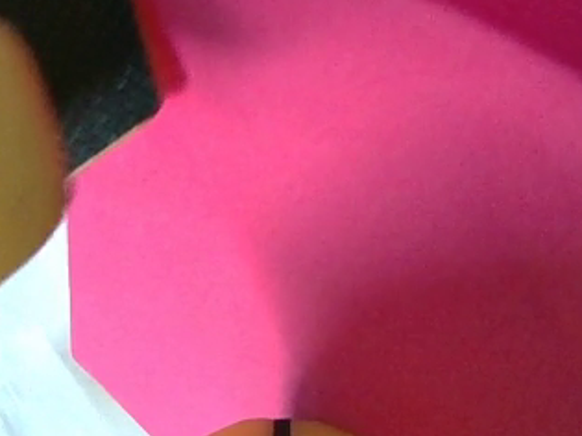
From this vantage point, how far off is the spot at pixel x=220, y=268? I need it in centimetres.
9.3
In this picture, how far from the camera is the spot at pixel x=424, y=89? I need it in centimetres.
6.2
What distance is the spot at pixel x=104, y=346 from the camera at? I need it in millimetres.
130
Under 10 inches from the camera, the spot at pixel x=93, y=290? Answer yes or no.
yes
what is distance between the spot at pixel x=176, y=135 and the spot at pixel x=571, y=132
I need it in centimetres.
5.2
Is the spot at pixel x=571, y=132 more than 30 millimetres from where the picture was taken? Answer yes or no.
yes
